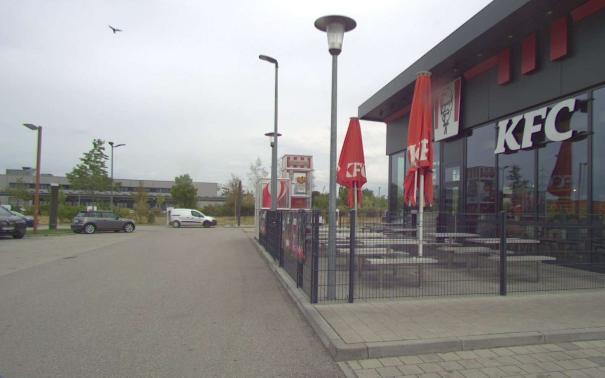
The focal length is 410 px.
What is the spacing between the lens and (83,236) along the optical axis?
2415 cm

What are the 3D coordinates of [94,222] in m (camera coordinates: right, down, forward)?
(-12.84, 2.04, 26.13)

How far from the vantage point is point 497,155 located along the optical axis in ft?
39.2

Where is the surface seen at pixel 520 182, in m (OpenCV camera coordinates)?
(19.47, -0.58, 34.91)

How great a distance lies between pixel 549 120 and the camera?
9.76m

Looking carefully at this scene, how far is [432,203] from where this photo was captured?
326 inches

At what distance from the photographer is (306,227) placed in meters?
6.11

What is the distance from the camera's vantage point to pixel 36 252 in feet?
51.0

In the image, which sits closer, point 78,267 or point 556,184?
point 78,267

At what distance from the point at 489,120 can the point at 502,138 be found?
1.03 meters

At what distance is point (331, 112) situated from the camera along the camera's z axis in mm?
6087

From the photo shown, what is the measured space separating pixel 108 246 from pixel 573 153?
19.0m

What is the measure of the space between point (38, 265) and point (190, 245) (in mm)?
6280

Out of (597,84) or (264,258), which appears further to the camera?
(264,258)

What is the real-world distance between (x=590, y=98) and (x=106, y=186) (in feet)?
97.9

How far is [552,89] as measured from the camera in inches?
386

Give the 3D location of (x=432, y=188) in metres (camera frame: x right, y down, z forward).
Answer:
(2.72, -0.01, 8.33)

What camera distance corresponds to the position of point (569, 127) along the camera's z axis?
950 cm

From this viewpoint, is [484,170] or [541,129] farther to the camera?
[484,170]

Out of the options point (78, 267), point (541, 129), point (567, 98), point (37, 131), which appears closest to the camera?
point (567, 98)

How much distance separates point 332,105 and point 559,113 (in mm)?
7087

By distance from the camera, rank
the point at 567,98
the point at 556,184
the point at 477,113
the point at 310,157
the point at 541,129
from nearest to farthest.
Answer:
the point at 567,98, the point at 541,129, the point at 477,113, the point at 556,184, the point at 310,157

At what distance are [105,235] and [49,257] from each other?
12.0 meters
